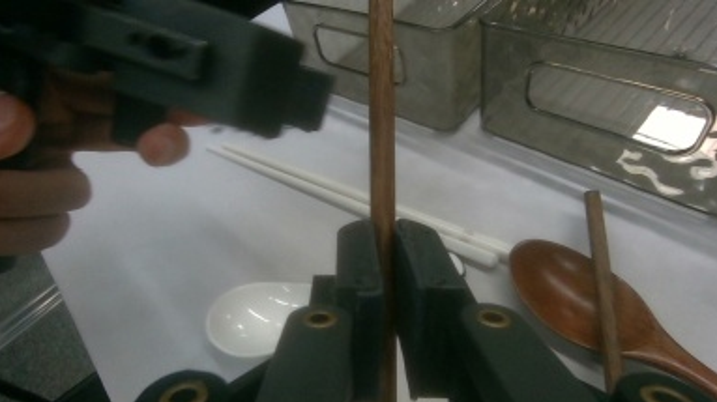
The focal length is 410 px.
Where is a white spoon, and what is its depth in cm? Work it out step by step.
Pixel: (249, 311)
Edge pixels: (258, 283), (258, 356)
Apparent size = 356 − 283 = 73 px
Actual size ≈ 3.9 cm
Depth = focal length × actual size ÷ apparent size = 410 × 3.9 ÷ 73 = 21.9 cm
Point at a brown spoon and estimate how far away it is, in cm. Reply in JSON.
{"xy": [551, 268], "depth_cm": 18.5}
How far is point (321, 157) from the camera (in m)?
0.298
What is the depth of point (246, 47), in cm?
8.4
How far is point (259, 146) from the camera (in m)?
0.322
